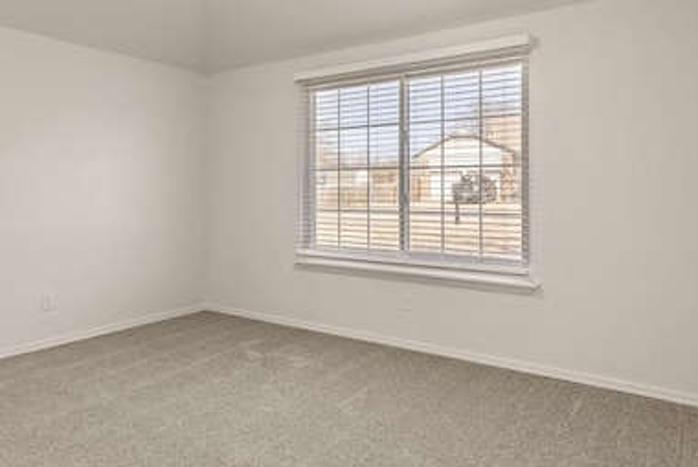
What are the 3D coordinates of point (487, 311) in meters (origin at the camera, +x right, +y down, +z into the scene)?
(0.93, 0.52, 3.94)

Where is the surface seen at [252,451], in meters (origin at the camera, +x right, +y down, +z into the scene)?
(-0.45, 0.99, 2.57)

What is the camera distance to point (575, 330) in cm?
364

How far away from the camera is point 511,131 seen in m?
3.84

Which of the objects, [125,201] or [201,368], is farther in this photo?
[125,201]

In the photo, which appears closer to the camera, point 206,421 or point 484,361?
point 206,421

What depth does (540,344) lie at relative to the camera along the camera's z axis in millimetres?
3766

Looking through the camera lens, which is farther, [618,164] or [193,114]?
[193,114]

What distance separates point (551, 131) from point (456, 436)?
2009mm

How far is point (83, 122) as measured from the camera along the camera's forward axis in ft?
13.8

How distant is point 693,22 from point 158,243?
14.0ft

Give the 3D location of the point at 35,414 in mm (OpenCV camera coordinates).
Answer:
(-1669, 956, 2836)

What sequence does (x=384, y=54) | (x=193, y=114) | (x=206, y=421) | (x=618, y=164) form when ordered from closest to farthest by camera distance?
(x=206, y=421)
(x=618, y=164)
(x=384, y=54)
(x=193, y=114)

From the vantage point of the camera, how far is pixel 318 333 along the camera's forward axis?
4.64 meters

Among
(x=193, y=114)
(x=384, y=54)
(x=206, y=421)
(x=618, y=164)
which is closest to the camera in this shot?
(x=206, y=421)

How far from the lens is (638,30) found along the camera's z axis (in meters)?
3.33

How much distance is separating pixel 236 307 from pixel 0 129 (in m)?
2.57

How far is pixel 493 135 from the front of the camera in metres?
3.90

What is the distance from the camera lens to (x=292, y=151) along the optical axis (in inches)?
189

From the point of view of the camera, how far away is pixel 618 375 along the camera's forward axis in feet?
11.6

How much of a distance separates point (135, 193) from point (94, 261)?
0.69 metres

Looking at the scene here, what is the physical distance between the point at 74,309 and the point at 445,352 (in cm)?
290

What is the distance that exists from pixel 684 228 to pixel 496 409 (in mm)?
1467
